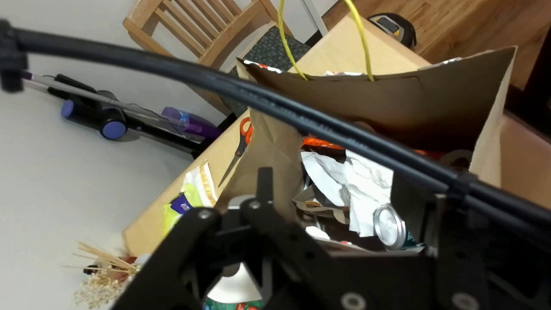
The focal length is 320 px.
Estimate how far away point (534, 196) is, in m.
0.517
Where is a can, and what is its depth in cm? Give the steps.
Pixel: (393, 234)
Endpoints: (375, 210), (405, 248)
Span in the image = sqrt((405 - 375)**2 + (248 - 210)**2) = 48 px
True span ~ 5.8 cm
Distance from the camera = focal length * true span / span in the image = 320 * 5.8 / 48 = 38.7 cm
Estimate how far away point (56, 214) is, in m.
0.815
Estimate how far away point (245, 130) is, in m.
0.828
